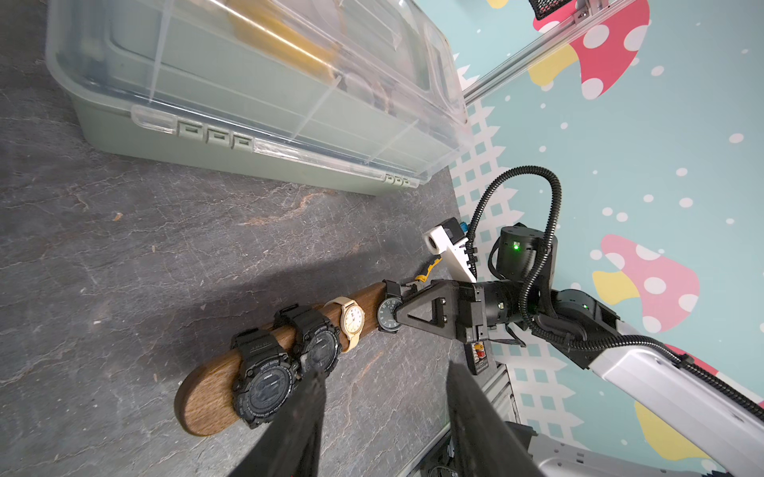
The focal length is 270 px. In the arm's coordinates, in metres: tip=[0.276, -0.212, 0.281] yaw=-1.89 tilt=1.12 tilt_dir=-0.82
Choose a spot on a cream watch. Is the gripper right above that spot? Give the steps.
Cream watch: pixel (351, 318)
Spot straight below the gripper: (225, 374)
Offset right in the picture ≈ 0.120 m
Offset up in the picture ≈ 0.052 m
Picture right, in the arm's axes = (cos(yaw), sin(yaw)) = (cos(-1.89), sin(-1.89)) = (-0.314, -0.949)
Picture up, in the arm's axes = (-sin(yaw), cos(yaw)) = (0.949, -0.314)
Move = offset right × picture right + offset up × picture up = 0.120 × (-0.314, -0.949) + 0.052 × (0.949, -0.314) = (0.012, -0.130) m
Target = tip + move = (0.276, -0.212) + (0.012, -0.130) = (0.288, -0.342) m
Distance to move = √(0.012² + (-0.130)²) = 0.131 m
Lined up (within 0.02 m)? 0.131 ≥ 0.02, so no
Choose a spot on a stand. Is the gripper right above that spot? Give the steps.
Stand: pixel (207, 396)
Spot straight below the gripper: (225, 374)
Offset right in the picture ≈ -0.008 m
Offset up in the picture ≈ -0.014 m
Picture right, in the arm's axes = (cos(yaw), sin(yaw)) = (cos(-1.89), sin(-1.89)) = (-0.314, -0.949)
Picture up, in the arm's axes = (-sin(yaw), cos(yaw)) = (0.949, -0.314)
Move = offset right × picture right + offset up × picture up = -0.008 × (-0.314, -0.949) + (-0.014) × (0.949, -0.314) = (-0.011, 0.012) m
Target = tip + move = (0.276, -0.212) + (-0.011, 0.012) = (0.265, -0.200) m
Distance to move = √((-0.011)² + 0.012²) = 0.016 m
Lined up (within 0.02 m)? 0.016 < 0.02, so yes
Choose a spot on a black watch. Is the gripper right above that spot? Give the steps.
Black watch: pixel (388, 316)
Spot straight below the gripper: (225, 374)
Offset right in the picture ≈ 0.181 m
Offset up in the picture ≈ 0.060 m
Picture right, in the arm's axes = (cos(yaw), sin(yaw)) = (cos(-1.89), sin(-1.89)) = (-0.314, -0.949)
Picture up, in the arm's axes = (-sin(yaw), cos(yaw)) = (0.949, -0.314)
Move = offset right × picture right + offset up × picture up = 0.181 × (-0.314, -0.949) + 0.060 × (0.949, -0.314) = (0.000, -0.191) m
Target = tip + move = (0.276, -0.212) + (0.000, -0.191) = (0.276, -0.403) m
Distance to move = √(0.000² + (-0.191)²) = 0.191 m
Lined up (within 0.02 m)? 0.191 ≥ 0.02, so no
